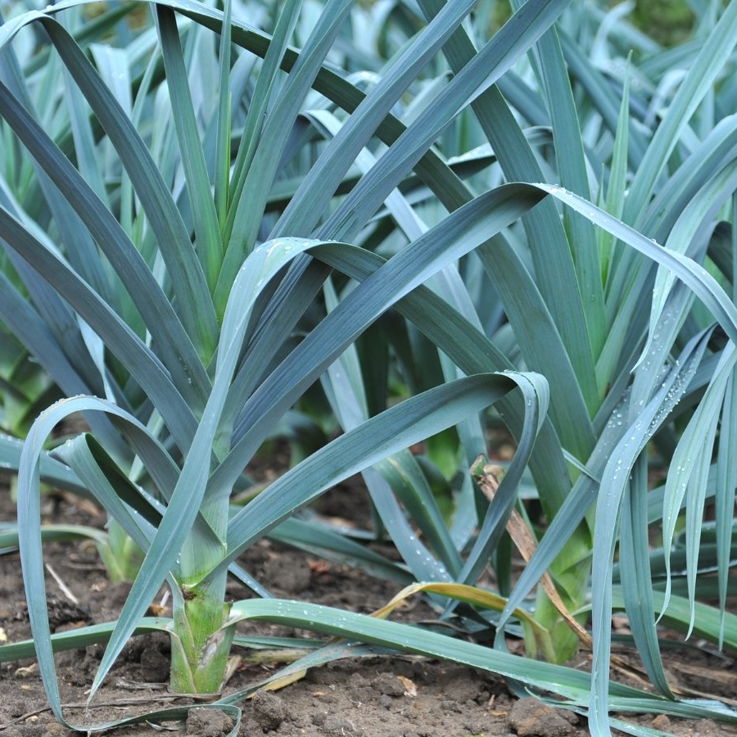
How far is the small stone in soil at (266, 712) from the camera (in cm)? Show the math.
Opposite edges: (264, 691), (264, 733)
Actual span ≈ 3.1 cm
Apparent span = 733 − 691 = 42 px
Focal length ≈ 3620 px
Distance from the camera = focal length × actual span / apparent span = 3620 × 3.1 / 42 = 267.2 cm
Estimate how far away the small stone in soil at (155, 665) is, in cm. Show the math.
Opposite edges: (155, 642), (155, 682)
Actual span ≈ 3.1 cm
Apparent span = 682 − 642 = 40 px
Distance from the camera = focal length × actual span / apparent span = 3620 × 3.1 / 40 = 280.6 cm
